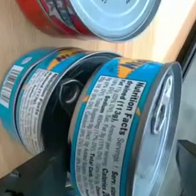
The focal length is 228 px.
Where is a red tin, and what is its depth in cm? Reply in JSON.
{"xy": [76, 6], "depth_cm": 11.9}
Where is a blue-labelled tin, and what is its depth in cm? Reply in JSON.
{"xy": [118, 134], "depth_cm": 9.1}
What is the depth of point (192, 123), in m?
2.410
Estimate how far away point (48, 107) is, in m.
0.120
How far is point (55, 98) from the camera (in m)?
0.121
